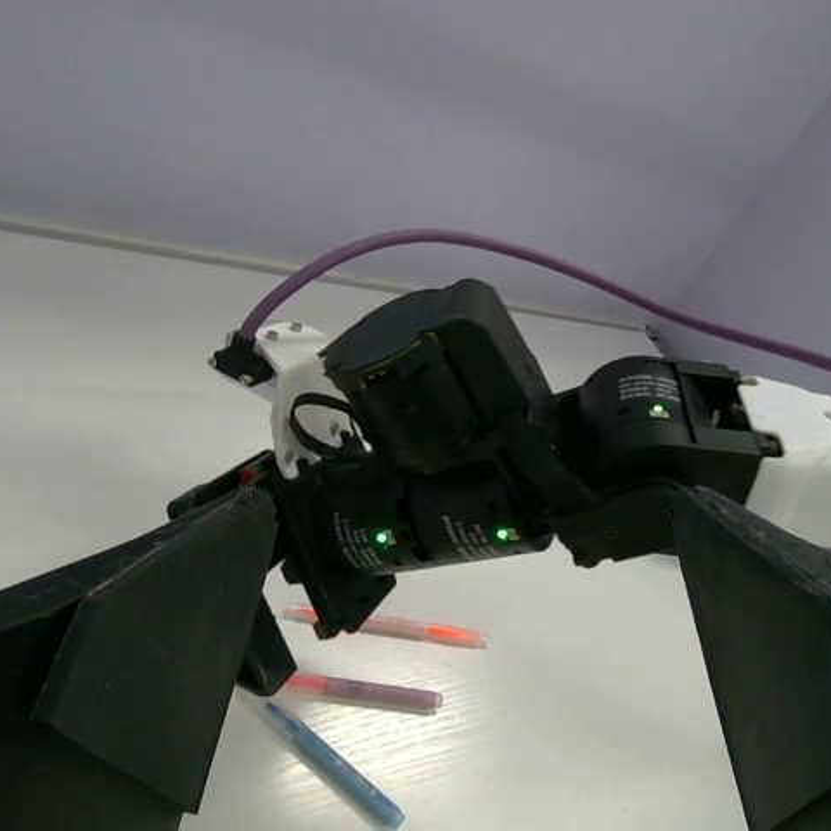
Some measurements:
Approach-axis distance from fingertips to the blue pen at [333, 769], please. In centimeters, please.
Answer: about 1.1 centimeters
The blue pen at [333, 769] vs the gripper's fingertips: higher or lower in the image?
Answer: lower
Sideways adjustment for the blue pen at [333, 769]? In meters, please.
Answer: 0.092 meters to the left
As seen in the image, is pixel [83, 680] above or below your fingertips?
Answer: below
